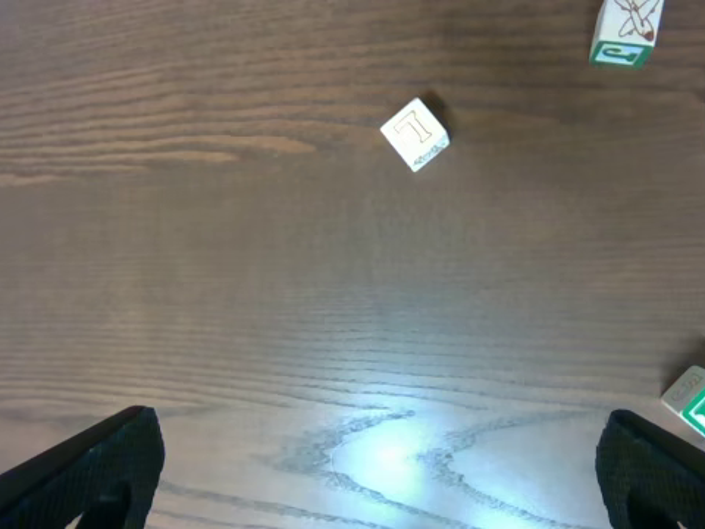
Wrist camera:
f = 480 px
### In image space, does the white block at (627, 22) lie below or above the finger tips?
Above

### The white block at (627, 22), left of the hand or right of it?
Right

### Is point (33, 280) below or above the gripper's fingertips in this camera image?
Above

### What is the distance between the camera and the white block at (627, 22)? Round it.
0.26 meters

